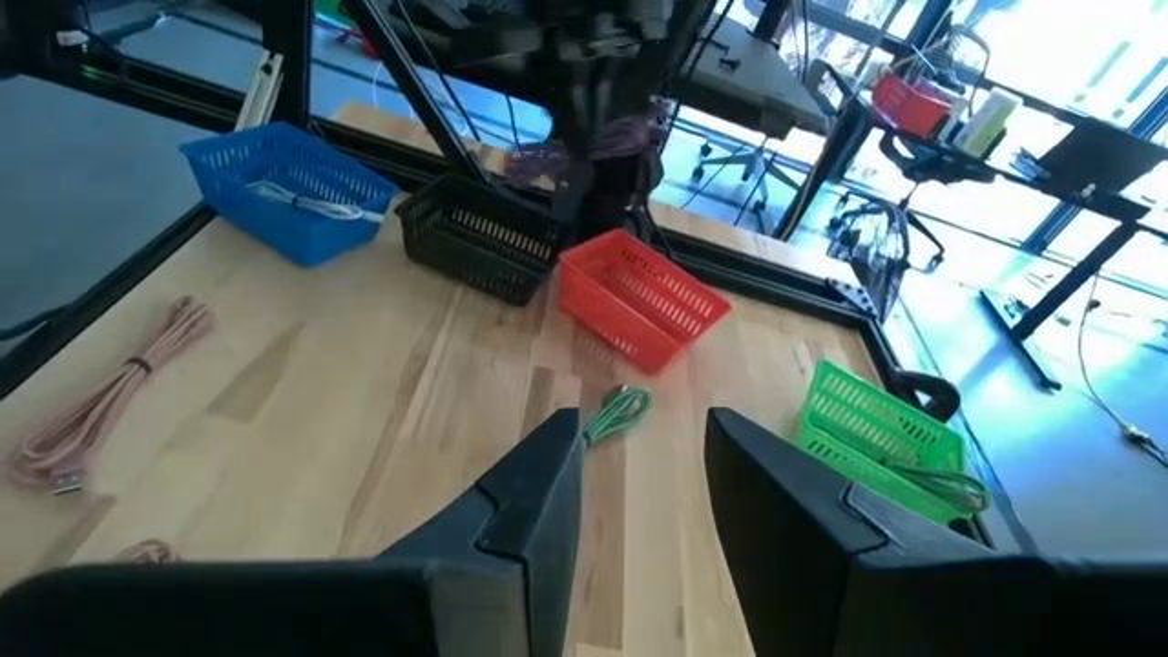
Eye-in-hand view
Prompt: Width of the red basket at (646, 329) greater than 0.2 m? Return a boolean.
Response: False

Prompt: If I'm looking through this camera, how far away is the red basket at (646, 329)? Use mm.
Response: About 549 mm.

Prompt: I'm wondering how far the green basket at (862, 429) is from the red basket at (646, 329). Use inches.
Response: About 9.7 in.

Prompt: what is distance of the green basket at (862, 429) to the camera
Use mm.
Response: About 591 mm.

